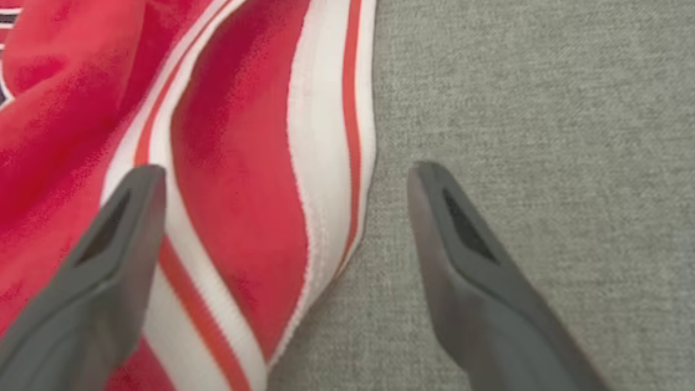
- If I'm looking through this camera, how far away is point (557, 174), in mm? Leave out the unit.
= 132
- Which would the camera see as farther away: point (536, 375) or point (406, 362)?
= point (406, 362)
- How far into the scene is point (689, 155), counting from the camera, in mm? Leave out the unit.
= 129
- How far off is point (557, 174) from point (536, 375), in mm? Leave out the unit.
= 69
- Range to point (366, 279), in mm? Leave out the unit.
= 130
